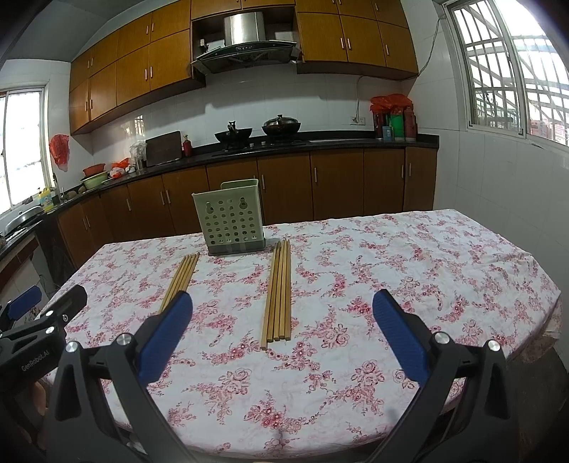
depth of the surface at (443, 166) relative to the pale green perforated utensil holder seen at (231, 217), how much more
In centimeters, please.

About 98.9 cm.

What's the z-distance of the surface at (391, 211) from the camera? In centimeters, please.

About 166.5 cm.

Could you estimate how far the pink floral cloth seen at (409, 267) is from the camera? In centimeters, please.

About 34.5 cm.

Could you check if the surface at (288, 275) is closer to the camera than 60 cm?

Yes.

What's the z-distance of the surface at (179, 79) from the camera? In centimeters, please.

About 129.9 cm.

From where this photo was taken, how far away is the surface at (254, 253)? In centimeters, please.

About 45.6 cm.

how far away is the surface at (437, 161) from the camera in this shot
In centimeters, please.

About 148.0 cm.

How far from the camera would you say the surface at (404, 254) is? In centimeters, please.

About 38.7 cm.

